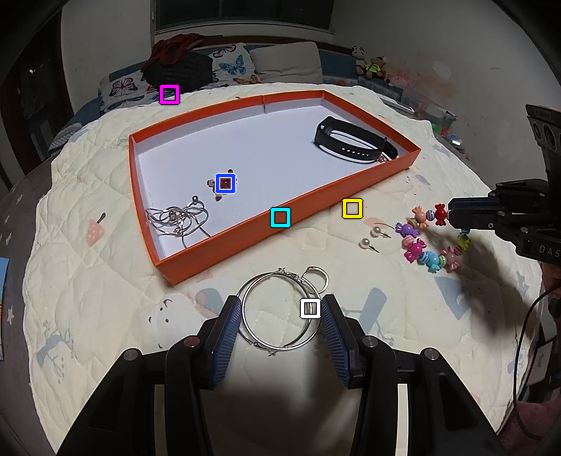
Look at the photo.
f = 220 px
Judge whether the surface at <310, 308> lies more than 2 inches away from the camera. Yes
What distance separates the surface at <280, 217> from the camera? Close to 5.6 inches.
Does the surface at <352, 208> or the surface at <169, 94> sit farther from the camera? It would be the surface at <169, 94>.
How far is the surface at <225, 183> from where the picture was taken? Around 6.8 inches.
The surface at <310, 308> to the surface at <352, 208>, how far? 3.9 inches or so.
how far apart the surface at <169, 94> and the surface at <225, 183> The distance is about 57.9 inches.
